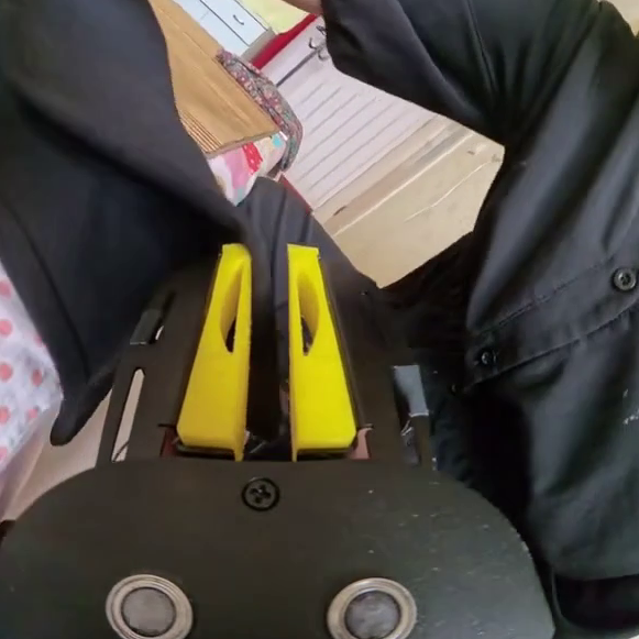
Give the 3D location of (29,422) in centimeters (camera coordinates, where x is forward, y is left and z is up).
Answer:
(16.4, 21.0, -9.3)

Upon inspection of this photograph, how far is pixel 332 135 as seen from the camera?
309.8 cm

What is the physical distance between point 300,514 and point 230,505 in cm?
1.3

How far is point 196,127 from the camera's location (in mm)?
531

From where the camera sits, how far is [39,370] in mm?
174

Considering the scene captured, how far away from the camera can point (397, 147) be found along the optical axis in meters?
3.206

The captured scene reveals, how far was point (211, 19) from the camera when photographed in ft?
5.874

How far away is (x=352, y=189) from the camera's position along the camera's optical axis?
3516 millimetres

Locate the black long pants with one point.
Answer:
(61, 132)

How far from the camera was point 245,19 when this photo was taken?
1.845 metres

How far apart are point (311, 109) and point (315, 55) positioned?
60.5 cm

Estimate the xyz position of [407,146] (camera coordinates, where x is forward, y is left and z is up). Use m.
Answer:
(3.130, -1.072, 1.914)

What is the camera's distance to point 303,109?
2.870 m
